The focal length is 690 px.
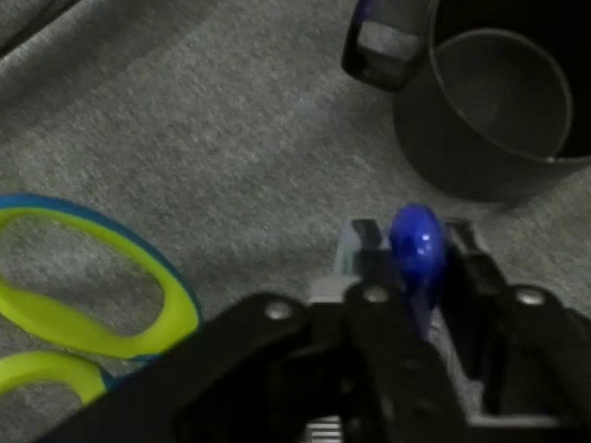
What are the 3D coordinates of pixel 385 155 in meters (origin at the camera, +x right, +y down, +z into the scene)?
(0.042, -0.031, 0.321)

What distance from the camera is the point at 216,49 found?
1.083 feet

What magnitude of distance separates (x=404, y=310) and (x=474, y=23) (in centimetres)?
20.5

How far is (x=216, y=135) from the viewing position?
1.066 ft

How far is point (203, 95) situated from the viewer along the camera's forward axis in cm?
32.8

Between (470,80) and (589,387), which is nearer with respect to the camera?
(589,387)

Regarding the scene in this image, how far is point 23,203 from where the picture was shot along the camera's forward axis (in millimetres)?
201

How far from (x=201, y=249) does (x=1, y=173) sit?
102 mm

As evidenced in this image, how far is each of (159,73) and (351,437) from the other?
258 millimetres

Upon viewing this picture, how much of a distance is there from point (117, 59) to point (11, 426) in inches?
6.95

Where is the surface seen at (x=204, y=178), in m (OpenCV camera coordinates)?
(-0.043, -0.021, 0.323)

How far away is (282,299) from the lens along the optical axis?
123 mm

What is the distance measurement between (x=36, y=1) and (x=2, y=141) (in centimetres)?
6.8

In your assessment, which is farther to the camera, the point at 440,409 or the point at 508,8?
the point at 508,8

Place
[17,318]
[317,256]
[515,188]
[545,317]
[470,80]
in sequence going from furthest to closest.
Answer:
1. [317,256]
2. [470,80]
3. [515,188]
4. [17,318]
5. [545,317]

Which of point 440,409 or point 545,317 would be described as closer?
point 440,409

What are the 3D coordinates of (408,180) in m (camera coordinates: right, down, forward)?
(0.053, -0.019, 0.320)

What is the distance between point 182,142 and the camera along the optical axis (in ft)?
1.07

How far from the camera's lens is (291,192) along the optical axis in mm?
321

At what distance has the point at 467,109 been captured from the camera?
0.30 m

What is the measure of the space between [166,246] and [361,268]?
19.0cm

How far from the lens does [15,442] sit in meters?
0.31

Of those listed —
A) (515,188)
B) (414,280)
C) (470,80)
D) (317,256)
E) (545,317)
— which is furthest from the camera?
(317,256)
